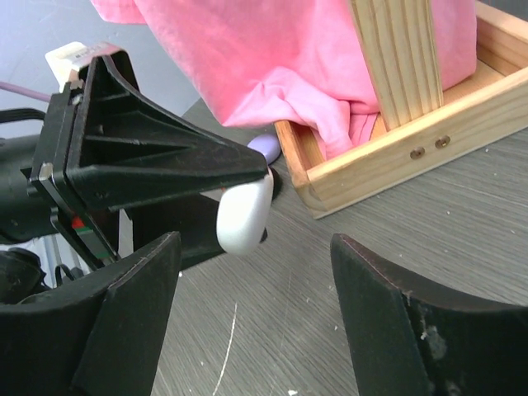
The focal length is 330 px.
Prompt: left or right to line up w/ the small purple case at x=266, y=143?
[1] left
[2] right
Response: [2] right

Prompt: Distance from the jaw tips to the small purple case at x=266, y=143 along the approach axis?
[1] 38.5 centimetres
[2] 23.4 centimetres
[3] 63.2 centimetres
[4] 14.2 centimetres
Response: [2] 23.4 centimetres

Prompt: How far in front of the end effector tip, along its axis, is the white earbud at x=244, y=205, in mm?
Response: 11 millimetres

